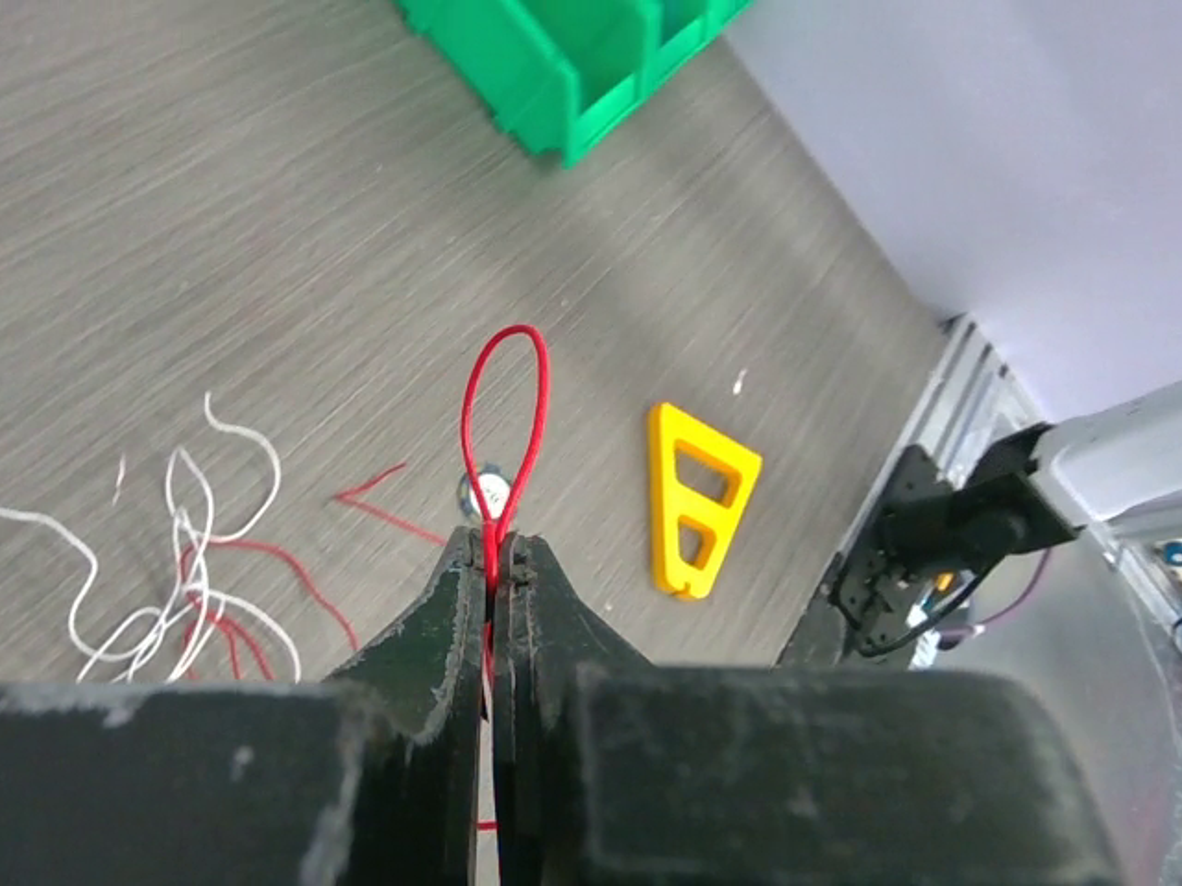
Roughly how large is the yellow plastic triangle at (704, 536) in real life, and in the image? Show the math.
Real size: about 12.3 cm
Opposite edges: (704, 425), (704, 597)
Size in the image = 597 - 425 = 172 px
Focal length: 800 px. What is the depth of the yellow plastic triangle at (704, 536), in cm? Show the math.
Distance from the camera = focal length * real size / size in the image = 800 * 12.3 / 172 = 57.2 cm
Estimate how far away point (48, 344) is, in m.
0.390
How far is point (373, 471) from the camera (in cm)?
45.8
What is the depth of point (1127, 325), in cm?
75.3
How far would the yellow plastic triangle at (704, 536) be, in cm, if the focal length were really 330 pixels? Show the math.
Distance from the camera = focal length * real size / size in the image = 330 * 12.3 / 172 = 23.6 cm
